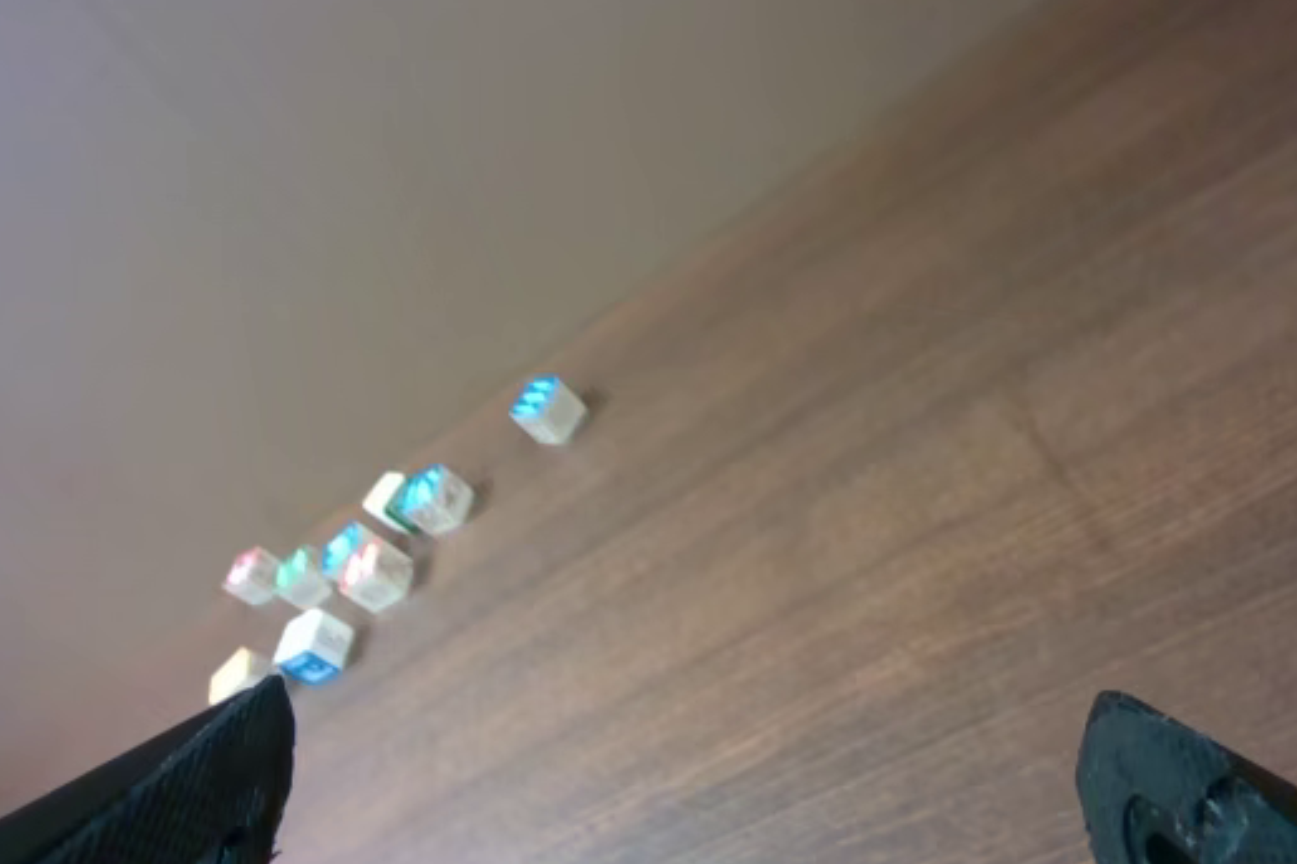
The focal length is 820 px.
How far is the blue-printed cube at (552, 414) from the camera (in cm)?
52.1
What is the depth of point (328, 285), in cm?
56.8
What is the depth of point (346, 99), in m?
0.499
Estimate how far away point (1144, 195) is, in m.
0.356
